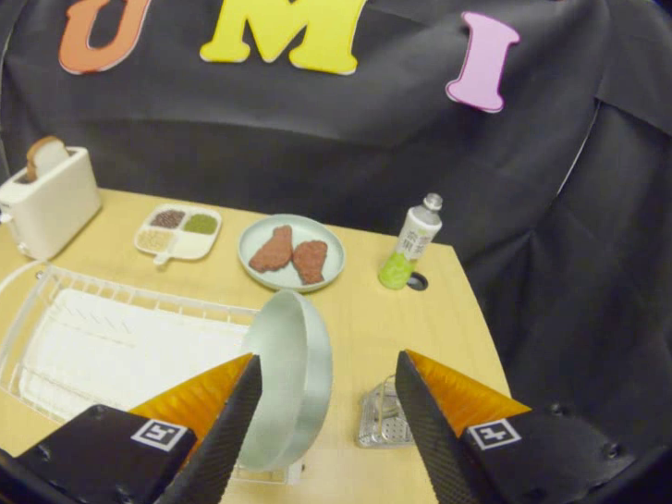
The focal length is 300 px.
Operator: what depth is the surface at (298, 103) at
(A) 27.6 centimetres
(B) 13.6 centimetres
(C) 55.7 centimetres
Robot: C
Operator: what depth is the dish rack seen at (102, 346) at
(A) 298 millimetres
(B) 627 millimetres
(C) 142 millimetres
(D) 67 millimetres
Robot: A
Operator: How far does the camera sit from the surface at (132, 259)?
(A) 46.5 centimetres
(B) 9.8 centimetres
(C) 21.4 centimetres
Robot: A
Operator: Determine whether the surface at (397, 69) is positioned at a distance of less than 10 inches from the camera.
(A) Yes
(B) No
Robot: B
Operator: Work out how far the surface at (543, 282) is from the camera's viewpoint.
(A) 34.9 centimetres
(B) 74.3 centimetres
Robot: B
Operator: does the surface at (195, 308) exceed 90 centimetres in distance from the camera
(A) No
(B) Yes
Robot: A
